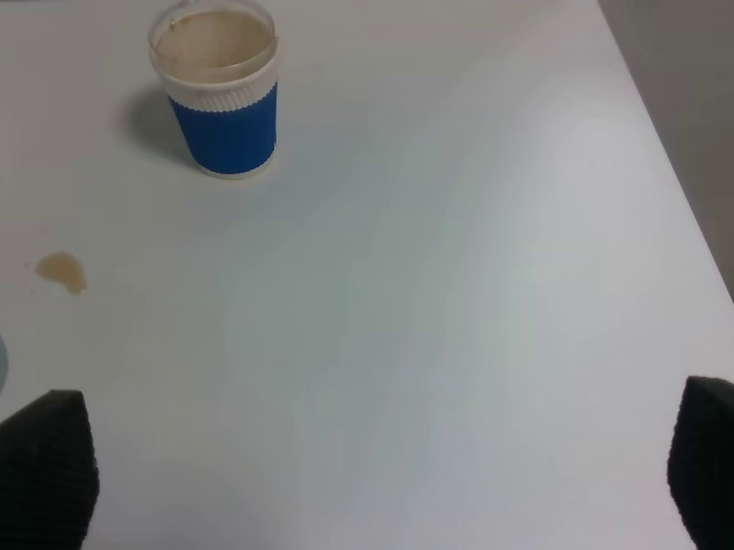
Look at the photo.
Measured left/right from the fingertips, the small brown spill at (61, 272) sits 18.2 cm to the left.
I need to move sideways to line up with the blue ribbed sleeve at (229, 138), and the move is 8.7 cm to the left.
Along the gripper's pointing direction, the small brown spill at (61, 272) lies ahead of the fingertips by 28.2 cm.
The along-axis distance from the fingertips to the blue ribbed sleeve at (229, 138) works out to 33.1 cm.
